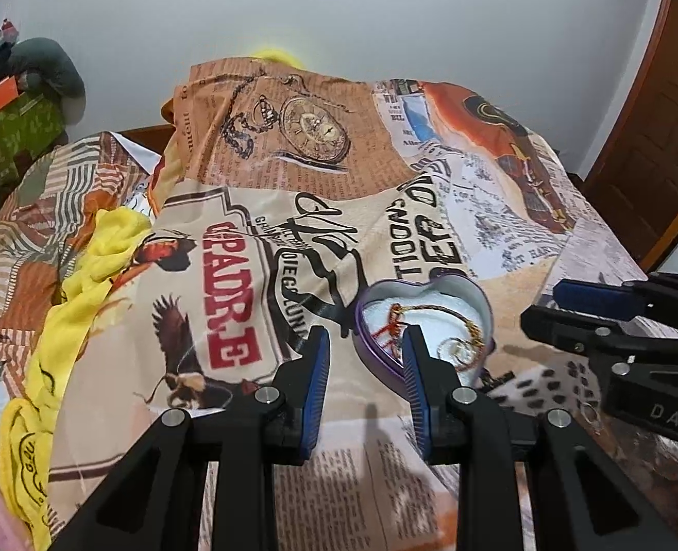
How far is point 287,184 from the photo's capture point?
1.302 feet

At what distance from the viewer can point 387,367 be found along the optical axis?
0.628 ft

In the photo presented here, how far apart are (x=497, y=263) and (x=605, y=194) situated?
6.561 ft

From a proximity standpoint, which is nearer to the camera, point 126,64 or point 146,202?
point 146,202

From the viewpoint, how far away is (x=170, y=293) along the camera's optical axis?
208 millimetres

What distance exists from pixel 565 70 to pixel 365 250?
1777 millimetres

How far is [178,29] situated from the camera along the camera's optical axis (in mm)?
820

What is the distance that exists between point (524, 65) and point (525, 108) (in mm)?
260

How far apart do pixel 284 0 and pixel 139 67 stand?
0.639 meters

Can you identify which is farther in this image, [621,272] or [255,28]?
[255,28]

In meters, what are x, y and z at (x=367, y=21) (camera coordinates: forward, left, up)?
(0.932, -0.085, 0.978)

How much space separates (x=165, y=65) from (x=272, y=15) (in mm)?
471

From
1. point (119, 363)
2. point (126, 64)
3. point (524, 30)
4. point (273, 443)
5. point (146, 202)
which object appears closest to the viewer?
point (273, 443)

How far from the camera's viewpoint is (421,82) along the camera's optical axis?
2.084 ft

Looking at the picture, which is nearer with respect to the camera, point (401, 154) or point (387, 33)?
point (401, 154)

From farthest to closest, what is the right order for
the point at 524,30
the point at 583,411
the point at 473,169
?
the point at 524,30 → the point at 473,169 → the point at 583,411

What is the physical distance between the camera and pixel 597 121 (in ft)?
4.401

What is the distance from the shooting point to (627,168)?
1.227 metres

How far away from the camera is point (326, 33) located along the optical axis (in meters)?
0.963

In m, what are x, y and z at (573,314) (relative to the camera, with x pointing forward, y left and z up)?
(0.114, -0.105, -0.020)

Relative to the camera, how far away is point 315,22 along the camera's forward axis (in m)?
0.920

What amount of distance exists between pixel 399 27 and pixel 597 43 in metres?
1.202

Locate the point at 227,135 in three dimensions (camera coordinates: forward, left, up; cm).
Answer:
(38.3, 15.5, 18.6)
